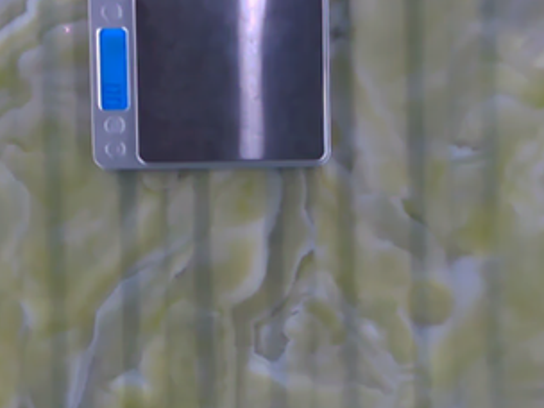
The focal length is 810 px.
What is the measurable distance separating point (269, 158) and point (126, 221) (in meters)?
0.087

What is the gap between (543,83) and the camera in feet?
1.479

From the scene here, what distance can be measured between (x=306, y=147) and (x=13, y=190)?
163 millimetres

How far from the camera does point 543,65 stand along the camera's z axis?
1.480ft

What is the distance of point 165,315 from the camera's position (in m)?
0.446

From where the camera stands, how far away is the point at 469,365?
44.5 cm

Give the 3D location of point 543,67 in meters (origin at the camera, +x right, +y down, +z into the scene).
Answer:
(0.150, -0.075, 0.451)

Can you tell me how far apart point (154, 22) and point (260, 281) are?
15.1cm

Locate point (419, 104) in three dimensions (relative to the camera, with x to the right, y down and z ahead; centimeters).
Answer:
(8.2, -5.5, 44.9)

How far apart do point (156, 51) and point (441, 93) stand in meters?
0.157

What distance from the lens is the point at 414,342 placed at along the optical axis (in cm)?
44.5

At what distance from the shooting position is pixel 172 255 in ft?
1.467

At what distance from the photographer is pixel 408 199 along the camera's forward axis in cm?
44.7

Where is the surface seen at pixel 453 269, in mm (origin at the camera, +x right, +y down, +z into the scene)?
(101, 36, 446)

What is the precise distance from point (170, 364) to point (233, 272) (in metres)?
0.062

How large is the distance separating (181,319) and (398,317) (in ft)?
0.395

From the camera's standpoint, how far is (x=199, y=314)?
44.6 cm

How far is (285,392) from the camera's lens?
44.4cm
